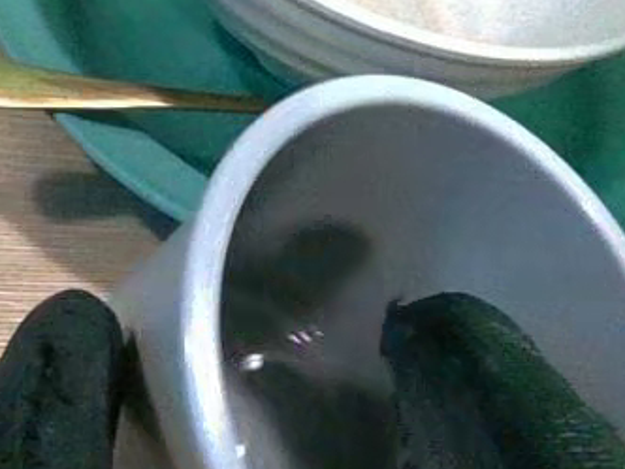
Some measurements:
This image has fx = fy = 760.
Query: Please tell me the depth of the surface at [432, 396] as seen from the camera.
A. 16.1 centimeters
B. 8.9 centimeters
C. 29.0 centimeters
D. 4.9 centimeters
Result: B
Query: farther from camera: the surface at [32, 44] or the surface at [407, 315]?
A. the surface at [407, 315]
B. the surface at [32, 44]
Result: B
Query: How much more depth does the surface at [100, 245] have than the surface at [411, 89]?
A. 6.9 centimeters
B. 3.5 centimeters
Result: A
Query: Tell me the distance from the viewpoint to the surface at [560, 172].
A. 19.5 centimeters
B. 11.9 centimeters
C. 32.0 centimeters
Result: B
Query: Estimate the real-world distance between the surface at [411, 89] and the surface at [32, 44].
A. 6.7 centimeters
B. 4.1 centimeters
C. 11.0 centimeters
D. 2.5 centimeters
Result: C
